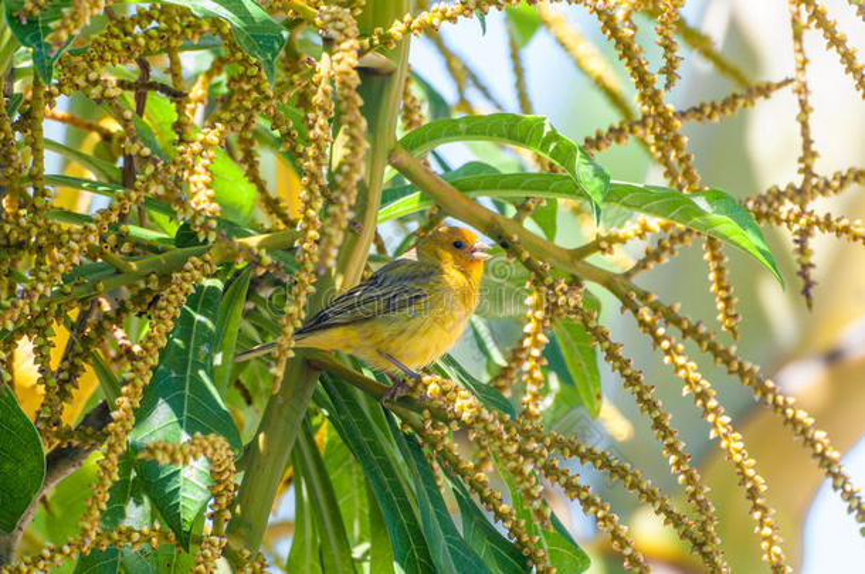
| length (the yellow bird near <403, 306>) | 158mm |
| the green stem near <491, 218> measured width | 11mm |
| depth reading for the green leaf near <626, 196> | 773mm |
